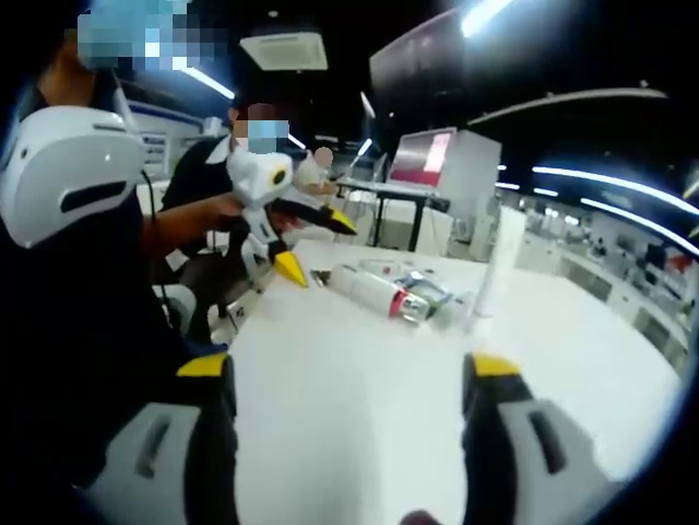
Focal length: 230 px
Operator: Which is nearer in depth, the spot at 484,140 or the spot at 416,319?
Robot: the spot at 416,319
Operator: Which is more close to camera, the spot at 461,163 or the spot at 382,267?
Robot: the spot at 382,267
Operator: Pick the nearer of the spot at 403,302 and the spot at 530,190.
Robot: the spot at 403,302
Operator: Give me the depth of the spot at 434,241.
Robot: 213cm
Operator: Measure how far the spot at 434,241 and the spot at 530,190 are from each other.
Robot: 448cm
